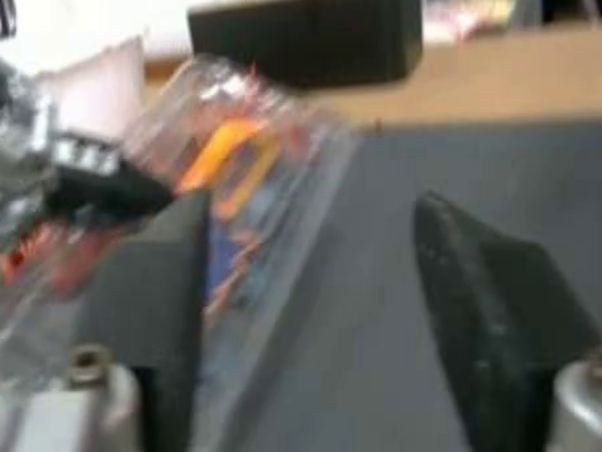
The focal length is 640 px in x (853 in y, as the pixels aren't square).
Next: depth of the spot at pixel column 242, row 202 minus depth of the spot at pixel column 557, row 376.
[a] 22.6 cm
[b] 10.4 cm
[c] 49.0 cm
a
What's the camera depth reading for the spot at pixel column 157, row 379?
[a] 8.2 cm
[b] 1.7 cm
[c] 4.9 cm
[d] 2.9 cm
a
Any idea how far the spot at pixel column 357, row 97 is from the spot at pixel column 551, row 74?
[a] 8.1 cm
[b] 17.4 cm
b
